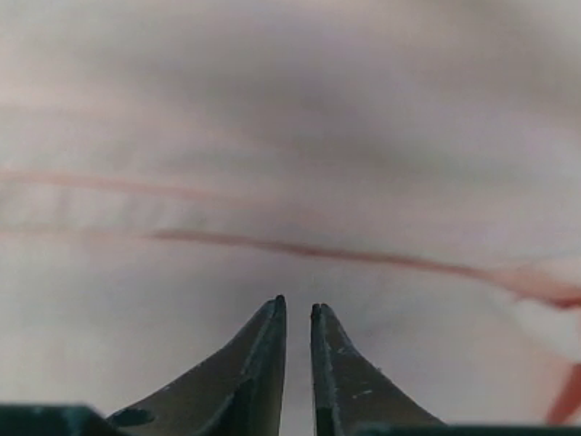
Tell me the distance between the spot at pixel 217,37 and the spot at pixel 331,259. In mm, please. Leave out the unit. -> 68
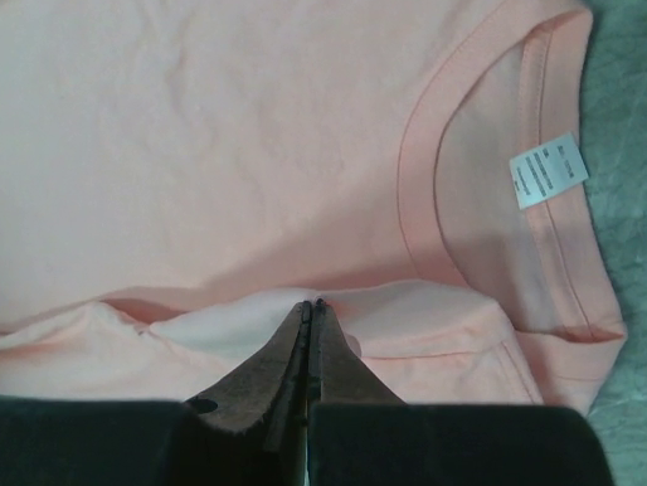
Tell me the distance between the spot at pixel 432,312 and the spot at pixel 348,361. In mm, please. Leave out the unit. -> 176
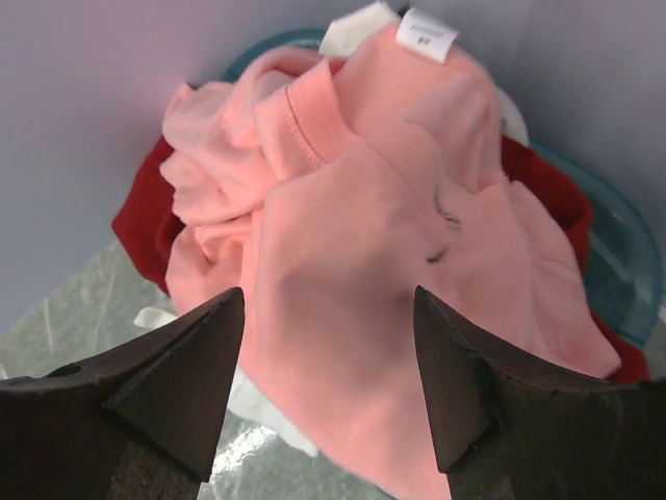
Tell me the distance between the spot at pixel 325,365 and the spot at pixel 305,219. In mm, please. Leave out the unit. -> 57
